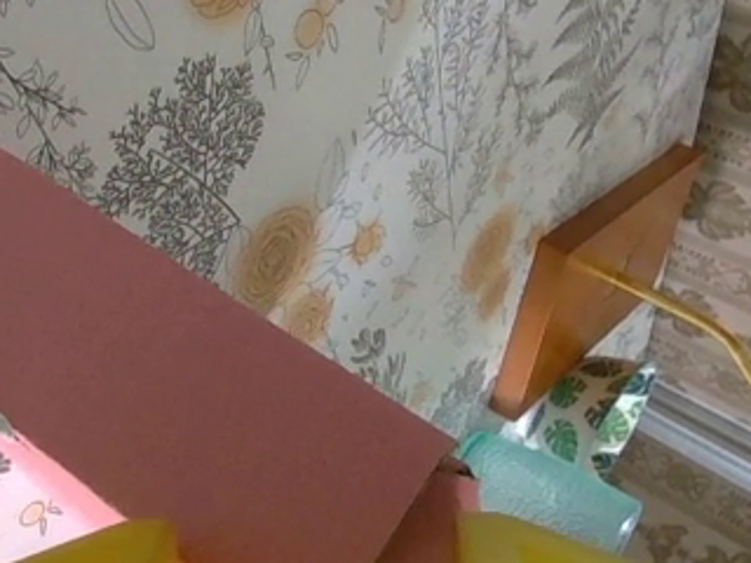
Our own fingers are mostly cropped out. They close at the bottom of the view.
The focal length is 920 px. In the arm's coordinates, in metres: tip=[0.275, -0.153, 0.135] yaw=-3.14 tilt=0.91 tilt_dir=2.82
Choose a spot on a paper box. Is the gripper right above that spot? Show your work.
Paper box: at (156, 399)
Going straight down, the gripper lands at: (294, 546)
Offset right in the picture ≈ 0.003 m
Offset up in the picture ≈ 0.003 m
Picture right, in the arm's axes = (cos(yaw), sin(yaw)) = (cos(-3.14), sin(-3.14)) = (-1.000, -0.002)
Picture up, in the arm's axes = (-sin(yaw), cos(yaw)) = (0.002, -1.000)
Move = offset right × picture right + offset up × picture up = 0.003 × (-1.000, -0.002) + 0.003 × (0.002, -1.000) = (-0.003, -0.003) m
Target = tip + move = (0.275, -0.153) + (-0.003, -0.003) = (0.272, -0.156) m
Length of the move = √((-0.003)² + (-0.003)²) = 0.004 m
Lined up (within 0.02 m)? 0.004 < 0.02, so yes
